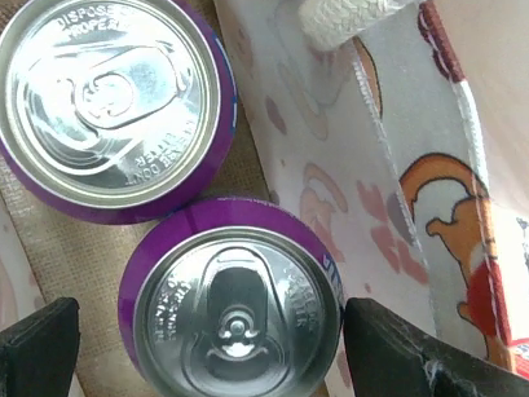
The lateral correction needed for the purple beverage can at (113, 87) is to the left.
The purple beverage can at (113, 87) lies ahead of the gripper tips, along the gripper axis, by 0.9 inches.
